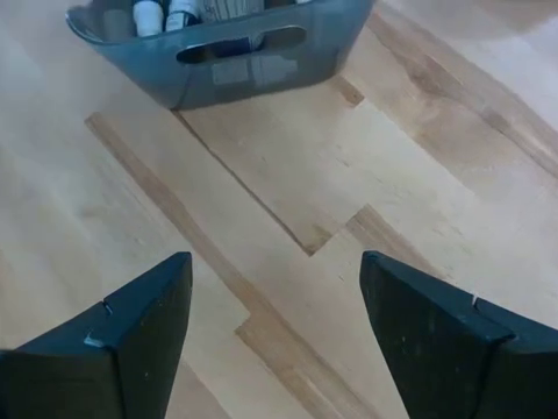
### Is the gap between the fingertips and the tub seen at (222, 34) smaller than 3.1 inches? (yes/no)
No

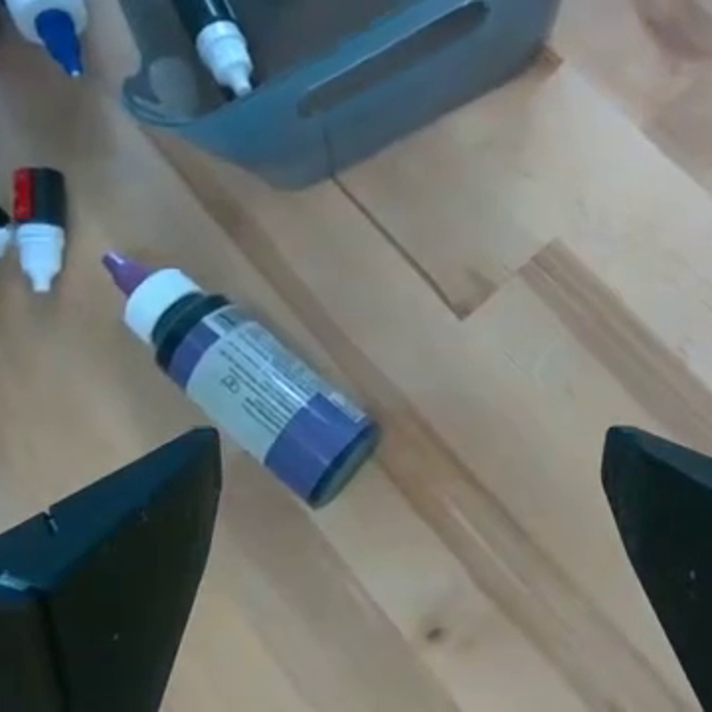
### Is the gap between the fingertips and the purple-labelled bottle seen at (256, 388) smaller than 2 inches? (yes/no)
No

